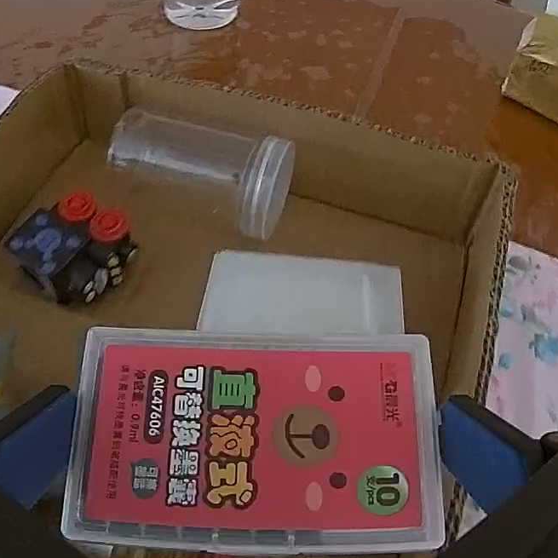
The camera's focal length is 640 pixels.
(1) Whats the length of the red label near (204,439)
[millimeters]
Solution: Approx. 71 millimeters
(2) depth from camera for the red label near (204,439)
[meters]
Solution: Approx. 0.131 meters
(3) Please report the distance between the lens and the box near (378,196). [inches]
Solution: Approx. 13.2 inches
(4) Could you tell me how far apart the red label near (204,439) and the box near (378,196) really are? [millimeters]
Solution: Approx. 229 millimeters
